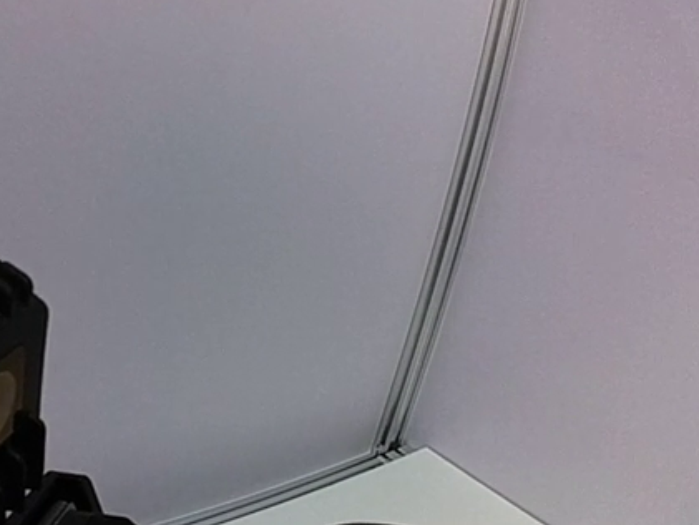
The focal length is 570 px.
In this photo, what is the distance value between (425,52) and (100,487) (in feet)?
1.976

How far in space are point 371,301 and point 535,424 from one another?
27.0cm

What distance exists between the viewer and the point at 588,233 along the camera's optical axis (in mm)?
644

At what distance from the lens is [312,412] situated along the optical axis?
713 mm

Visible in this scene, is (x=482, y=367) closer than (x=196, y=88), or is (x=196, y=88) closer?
(x=196, y=88)

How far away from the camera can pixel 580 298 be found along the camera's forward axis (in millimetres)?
652

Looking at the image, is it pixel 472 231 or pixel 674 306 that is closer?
pixel 674 306

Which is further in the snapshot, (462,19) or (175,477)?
(462,19)

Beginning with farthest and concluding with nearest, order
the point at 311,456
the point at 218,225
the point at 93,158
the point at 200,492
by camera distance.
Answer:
the point at 311,456
the point at 200,492
the point at 218,225
the point at 93,158

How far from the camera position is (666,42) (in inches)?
21.95

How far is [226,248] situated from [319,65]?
7.92 inches

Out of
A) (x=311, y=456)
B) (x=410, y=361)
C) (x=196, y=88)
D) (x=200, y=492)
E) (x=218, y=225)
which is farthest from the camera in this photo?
(x=410, y=361)

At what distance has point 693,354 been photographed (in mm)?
555

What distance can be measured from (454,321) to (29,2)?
25.21 inches

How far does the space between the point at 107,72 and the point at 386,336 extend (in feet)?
1.646

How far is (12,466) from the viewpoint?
0.083 meters

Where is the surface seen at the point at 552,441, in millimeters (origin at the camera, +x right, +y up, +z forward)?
(264, -227, 677)

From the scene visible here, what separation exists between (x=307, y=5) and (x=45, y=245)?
0.321 meters

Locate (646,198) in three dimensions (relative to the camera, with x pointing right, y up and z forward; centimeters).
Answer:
(34.3, 7.5, 59.2)

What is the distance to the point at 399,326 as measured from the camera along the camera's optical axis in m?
0.778

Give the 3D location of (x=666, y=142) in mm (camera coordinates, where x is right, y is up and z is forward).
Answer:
(363, 138, 570)

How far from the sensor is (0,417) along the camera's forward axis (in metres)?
0.079

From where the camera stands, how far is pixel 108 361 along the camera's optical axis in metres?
0.483
